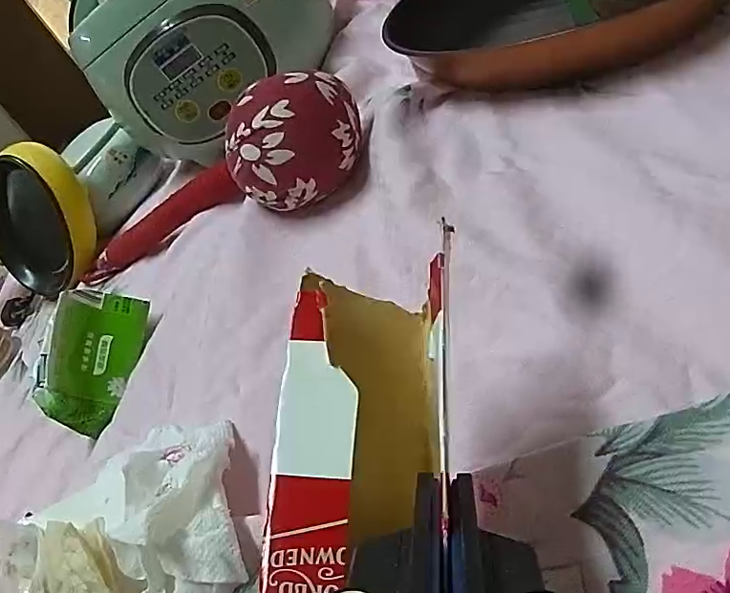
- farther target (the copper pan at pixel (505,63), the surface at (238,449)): The copper pan at pixel (505,63)
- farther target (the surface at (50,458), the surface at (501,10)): The surface at (501,10)
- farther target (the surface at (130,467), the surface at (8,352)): The surface at (8,352)
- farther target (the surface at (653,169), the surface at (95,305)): The surface at (95,305)
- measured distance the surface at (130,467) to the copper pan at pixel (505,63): 262 millimeters
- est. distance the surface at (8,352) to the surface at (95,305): 290 millimeters
